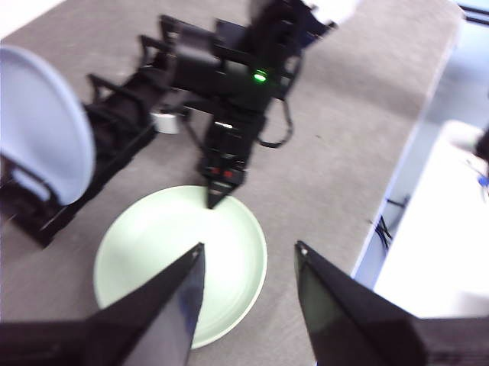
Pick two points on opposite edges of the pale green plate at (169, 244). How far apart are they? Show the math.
Physical span ≈ 20.5 cm
Edge pixels: (109, 227), (259, 293)
Apparent span = √((259 − 109)² + (293 − 227)²) = 164 px
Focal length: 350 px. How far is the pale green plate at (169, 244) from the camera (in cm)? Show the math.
Depth = focal length × physical span ÷ apparent span = 350 × 20.5 ÷ 164 = 43.8 cm
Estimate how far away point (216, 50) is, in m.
0.330
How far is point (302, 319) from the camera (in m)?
0.403
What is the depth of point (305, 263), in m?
0.111
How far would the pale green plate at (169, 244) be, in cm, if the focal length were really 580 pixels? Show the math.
Depth = focal length × physical span ÷ apparent span = 580 × 20.5 ÷ 164 = 72.5 cm
